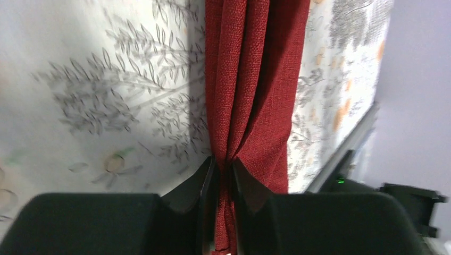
(1) From the wrist camera, does the red cloth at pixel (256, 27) show up left or right of the gripper?
Solution: Right for the red cloth.
(2) How far should the end effector advance along its axis to be level with the red cloth? Use m.
Solution: I'd say 0.037 m.
